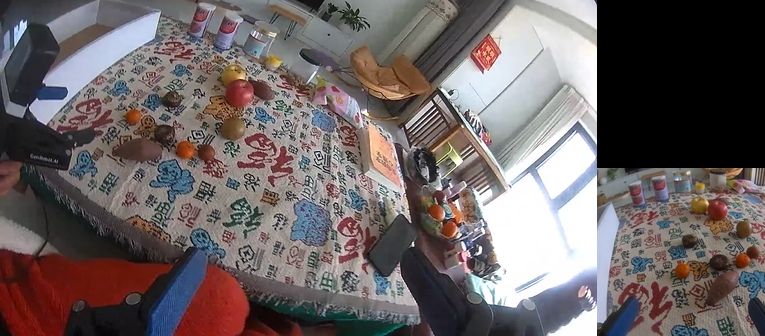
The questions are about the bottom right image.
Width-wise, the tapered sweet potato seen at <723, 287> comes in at 0.036 metres.
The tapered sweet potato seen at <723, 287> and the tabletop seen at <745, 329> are 0.088 metres apart.
